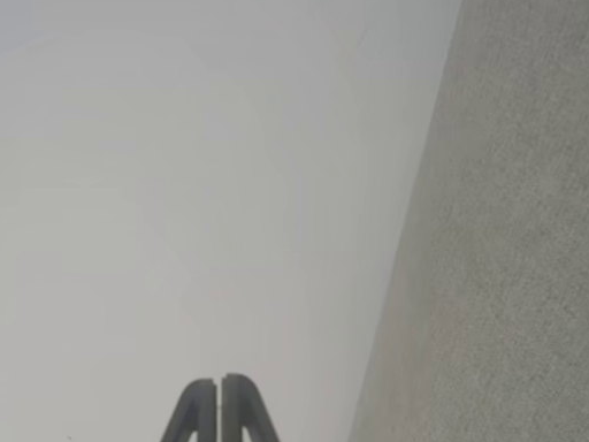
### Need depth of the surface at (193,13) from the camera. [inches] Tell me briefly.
Relative to the camera, the surface at (193,13) sits at a depth of 19.1in.

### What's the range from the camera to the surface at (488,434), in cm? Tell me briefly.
The surface at (488,434) sits 25.4cm from the camera.

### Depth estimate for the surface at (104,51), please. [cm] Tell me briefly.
The distance from the camera to the surface at (104,51) is 47.5cm.

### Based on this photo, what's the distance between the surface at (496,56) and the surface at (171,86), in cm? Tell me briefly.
The surface at (496,56) and the surface at (171,86) are 28.7cm apart.

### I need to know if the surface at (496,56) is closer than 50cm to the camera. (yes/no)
yes

